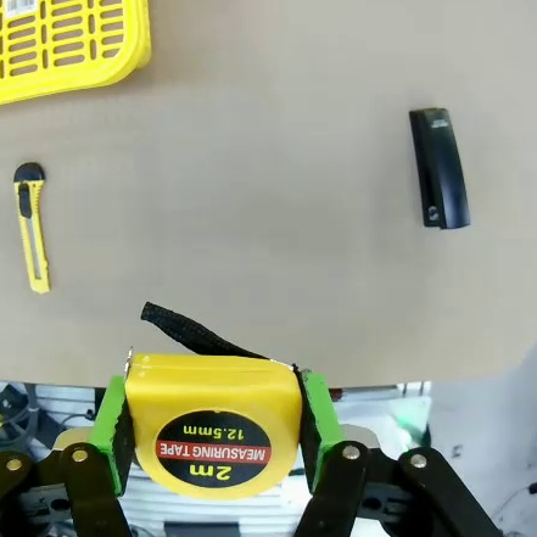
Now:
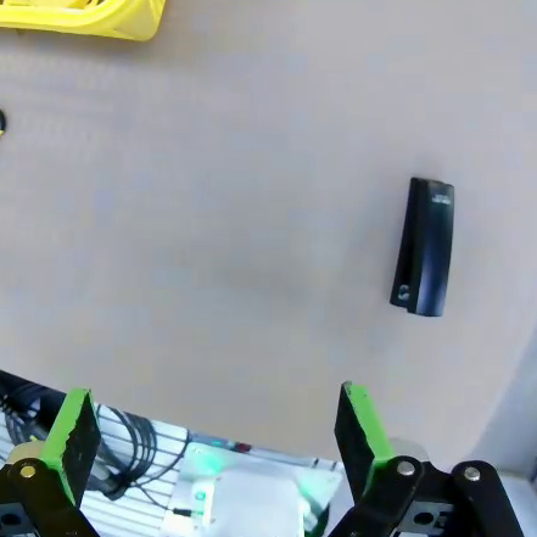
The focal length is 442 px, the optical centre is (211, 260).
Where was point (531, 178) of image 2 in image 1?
[514, 80]
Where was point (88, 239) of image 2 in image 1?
[148, 249]
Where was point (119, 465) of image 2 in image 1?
hidden
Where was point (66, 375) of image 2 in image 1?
hidden
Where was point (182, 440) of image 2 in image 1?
hidden
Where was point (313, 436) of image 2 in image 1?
[392, 364]
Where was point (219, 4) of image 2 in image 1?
[196, 14]
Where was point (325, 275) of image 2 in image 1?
[361, 219]
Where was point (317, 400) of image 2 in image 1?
[386, 330]
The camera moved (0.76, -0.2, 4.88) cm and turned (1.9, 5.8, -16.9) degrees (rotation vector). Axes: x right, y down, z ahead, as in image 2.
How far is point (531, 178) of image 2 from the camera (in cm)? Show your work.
In image 1: (514, 80)
Lens distortion: too large to triangulate
Estimated depth ~ 34.9 cm
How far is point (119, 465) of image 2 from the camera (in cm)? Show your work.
In image 1: hidden, so can't triangulate
Estimated depth ~ 62.9 cm
